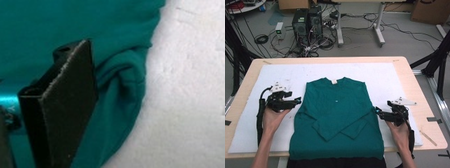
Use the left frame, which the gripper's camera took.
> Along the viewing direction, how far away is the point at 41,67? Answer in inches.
5.9 in
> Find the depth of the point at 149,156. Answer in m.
0.122 m
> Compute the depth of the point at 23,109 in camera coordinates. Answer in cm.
7.7 cm
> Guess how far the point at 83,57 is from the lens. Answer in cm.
10.1 cm
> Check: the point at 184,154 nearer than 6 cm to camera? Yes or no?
no
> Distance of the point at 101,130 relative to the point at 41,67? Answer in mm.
52 mm
